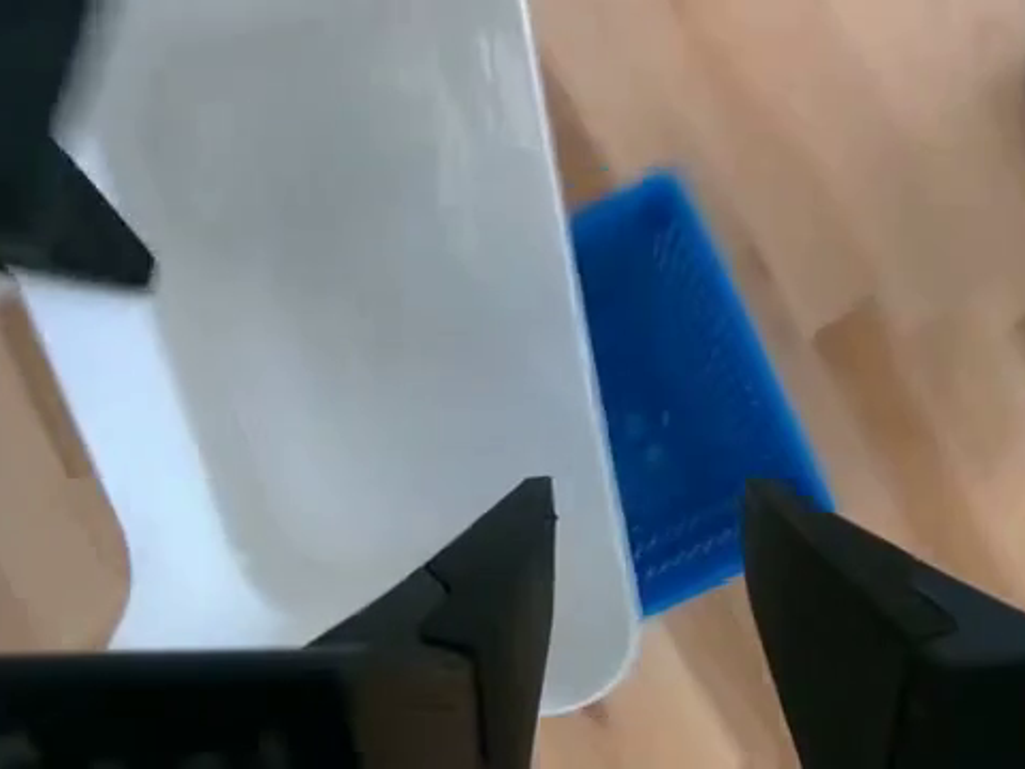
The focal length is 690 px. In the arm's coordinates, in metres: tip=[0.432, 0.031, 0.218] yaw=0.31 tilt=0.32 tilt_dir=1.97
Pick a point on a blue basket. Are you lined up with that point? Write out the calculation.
Blue basket: at (692, 417)
Going straight down, the gripper lands at: (621, 407)
Gap right in the image ~ 0.033 m
Gap up in the image ~ -0.004 m
Image right, in the arm's axes = (cos(yaw), sin(yaw)) = (cos(0.31), sin(0.31)) = (0.952, 0.305)
Image up, in the arm's axes = (-sin(yaw), cos(yaw)) = (-0.305, 0.952)
Move = gap right * image right + gap up * image up = 0.033 * (0.952, 0.305) + (-0.004) * (-0.305, 0.952) = (0.033, 0.006) m
Goal = tip + move = (0.432, 0.031) + (0.033, 0.006) = (0.465, 0.037) m
Distance to move = sqrt(0.033**2 + 0.006**2) = 0.034 m
Lined up (within 0.02 m)? 0.034 >= 0.02, so no
